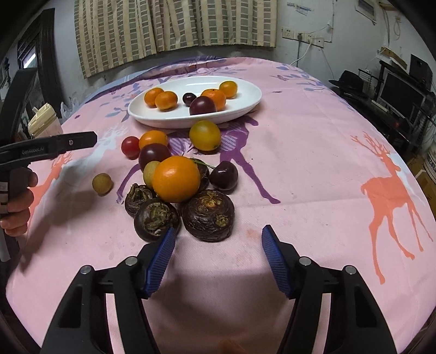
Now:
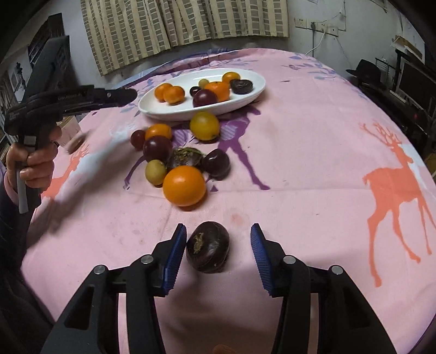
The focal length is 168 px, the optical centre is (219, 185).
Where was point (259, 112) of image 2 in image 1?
[256, 123]
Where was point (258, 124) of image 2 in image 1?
[258, 135]
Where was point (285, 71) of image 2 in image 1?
[274, 82]
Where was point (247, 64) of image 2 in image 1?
[236, 73]
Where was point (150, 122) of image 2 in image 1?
[141, 128]
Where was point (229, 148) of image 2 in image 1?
[232, 160]
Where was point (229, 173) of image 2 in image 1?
[237, 187]
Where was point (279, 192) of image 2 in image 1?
[289, 204]
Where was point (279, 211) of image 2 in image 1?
[292, 223]
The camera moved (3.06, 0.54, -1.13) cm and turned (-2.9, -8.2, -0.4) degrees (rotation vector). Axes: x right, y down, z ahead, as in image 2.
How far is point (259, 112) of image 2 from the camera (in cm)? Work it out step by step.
Match in image 1: (256, 123)
Lens distortion: too large to triangulate
Depth ≈ 24.2 cm
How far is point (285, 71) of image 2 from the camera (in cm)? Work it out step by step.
Match in image 1: (274, 82)
Lens distortion: too large to triangulate
Depth ≈ 38.0 cm
